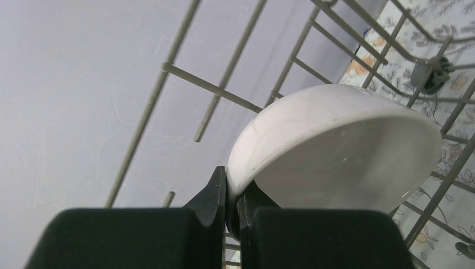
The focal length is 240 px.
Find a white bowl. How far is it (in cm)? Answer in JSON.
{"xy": [337, 149], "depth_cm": 15.8}
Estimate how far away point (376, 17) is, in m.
0.36
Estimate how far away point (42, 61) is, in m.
0.28
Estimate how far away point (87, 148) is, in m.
0.34
